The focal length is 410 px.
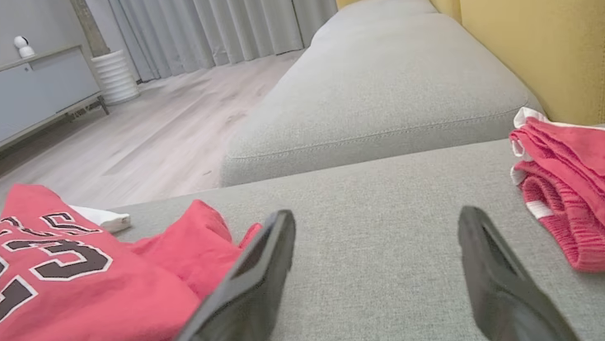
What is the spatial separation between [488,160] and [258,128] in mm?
457

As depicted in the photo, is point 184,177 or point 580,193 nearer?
point 580,193

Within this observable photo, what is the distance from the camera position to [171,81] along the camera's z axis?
388.2 cm

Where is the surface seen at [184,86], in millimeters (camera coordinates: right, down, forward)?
(-933, -672, 3496)

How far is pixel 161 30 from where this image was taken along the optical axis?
4024mm

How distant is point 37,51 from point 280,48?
1829 mm

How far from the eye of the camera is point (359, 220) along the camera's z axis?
33.3 cm

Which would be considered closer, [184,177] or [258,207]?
[258,207]

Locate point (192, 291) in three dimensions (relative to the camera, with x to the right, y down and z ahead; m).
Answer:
(-0.067, 0.075, 0.262)

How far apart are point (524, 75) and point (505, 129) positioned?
7.92 inches

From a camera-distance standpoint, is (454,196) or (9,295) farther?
(454,196)

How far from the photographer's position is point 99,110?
3.45 metres

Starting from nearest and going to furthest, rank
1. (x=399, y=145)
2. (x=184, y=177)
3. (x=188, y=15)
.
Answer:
(x=399, y=145) < (x=184, y=177) < (x=188, y=15)

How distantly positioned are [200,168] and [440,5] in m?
1.25

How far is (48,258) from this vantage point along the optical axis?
11.24 inches

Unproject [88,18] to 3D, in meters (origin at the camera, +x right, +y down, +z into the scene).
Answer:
(-1.596, -1.143, 3.385)

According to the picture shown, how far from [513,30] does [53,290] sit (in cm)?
84.6

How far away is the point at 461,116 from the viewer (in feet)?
1.97

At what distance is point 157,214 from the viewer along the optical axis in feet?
1.56

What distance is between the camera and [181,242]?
1.015 ft

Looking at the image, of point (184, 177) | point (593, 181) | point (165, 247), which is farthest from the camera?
point (184, 177)

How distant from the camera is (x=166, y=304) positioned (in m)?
0.25

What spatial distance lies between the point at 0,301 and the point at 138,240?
0.13 metres
